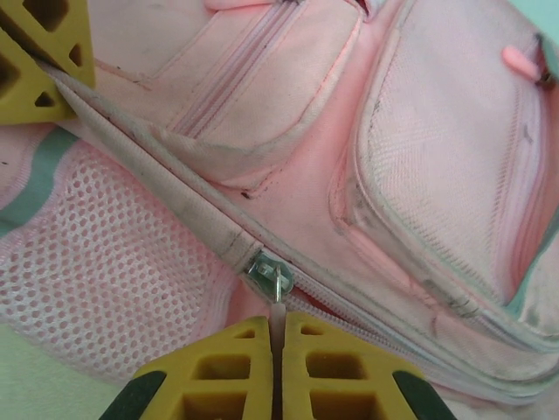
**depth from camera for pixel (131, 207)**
0.118 meters.

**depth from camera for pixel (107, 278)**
0.113 meters.

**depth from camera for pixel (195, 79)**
0.129 meters.

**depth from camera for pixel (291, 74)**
0.133 meters.

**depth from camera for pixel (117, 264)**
0.115 meters.

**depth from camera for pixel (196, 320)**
0.121 meters.

